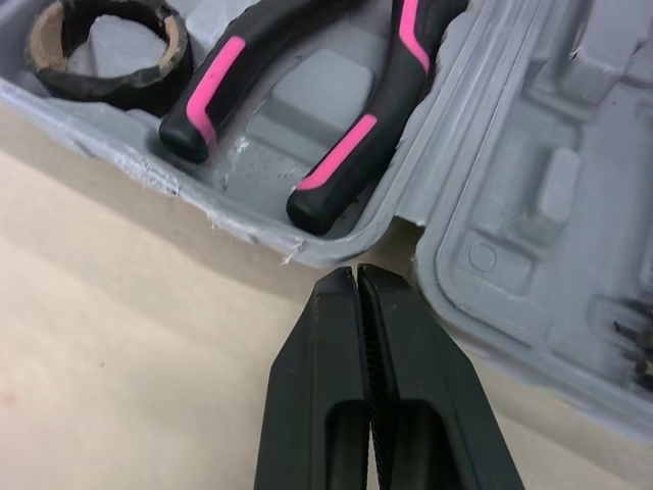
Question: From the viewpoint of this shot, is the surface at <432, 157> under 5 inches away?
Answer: yep

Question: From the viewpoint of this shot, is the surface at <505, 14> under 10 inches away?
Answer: yep

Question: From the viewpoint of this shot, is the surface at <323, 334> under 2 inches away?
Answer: nope

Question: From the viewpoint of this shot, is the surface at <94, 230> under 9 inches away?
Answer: yep

